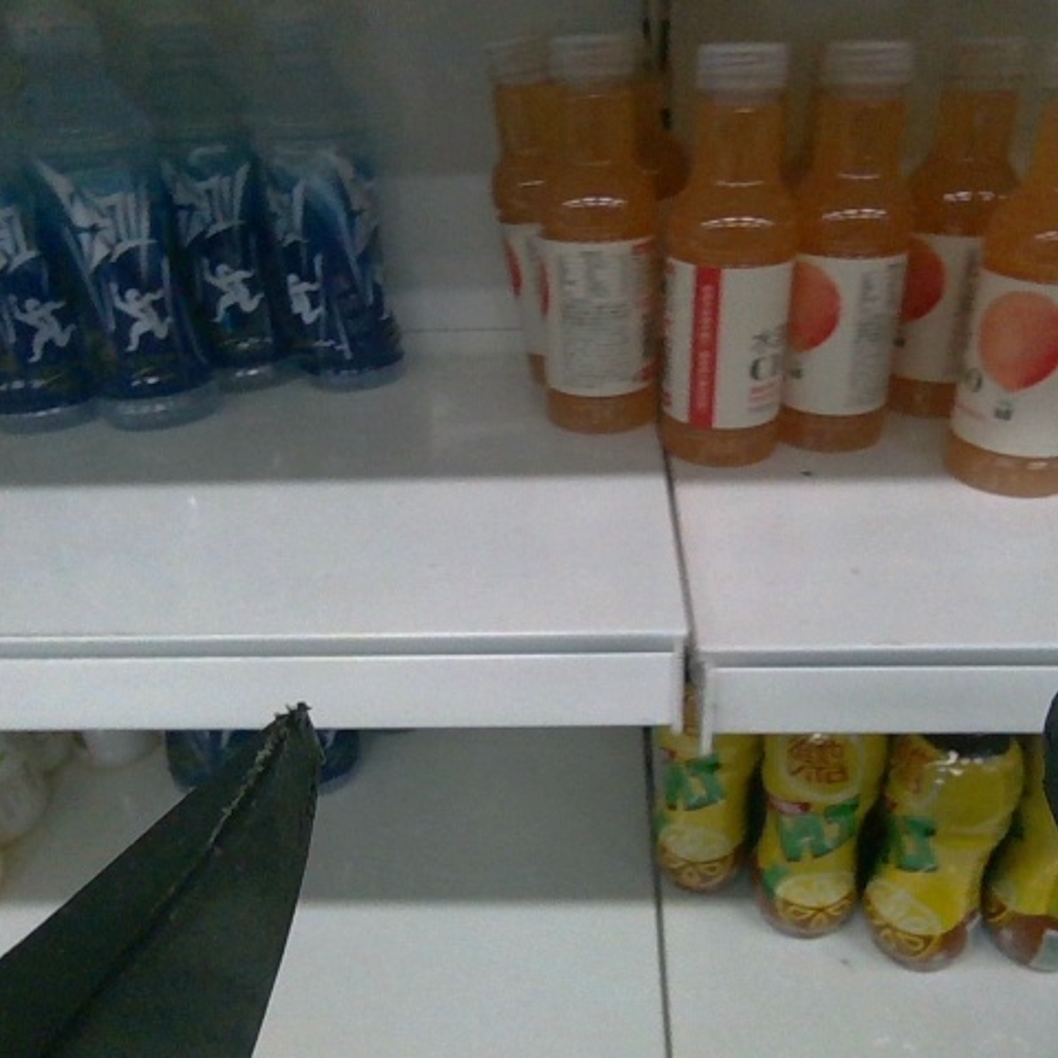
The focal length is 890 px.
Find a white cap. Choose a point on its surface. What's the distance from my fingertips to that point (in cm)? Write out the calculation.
Where the fingertips would meet: pixel (669, 753), depth ≈ 10.0 cm
White cap: pixel (730, 67), depth ≈ 38.0 cm
Ahead = object depth - fingertip depth = 38.0 - 10.0 = 28.0 cm
Right of the fingertips ≈ 5.1 cm
Down from the fingertips ≈ -23.2 cm
Total distance = √(ahead² + right² + down²) = √(28.0² + 5.1² + (-23.2)²) = 36.7 cm
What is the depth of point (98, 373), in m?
0.506
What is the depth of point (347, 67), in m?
0.520
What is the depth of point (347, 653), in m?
0.340
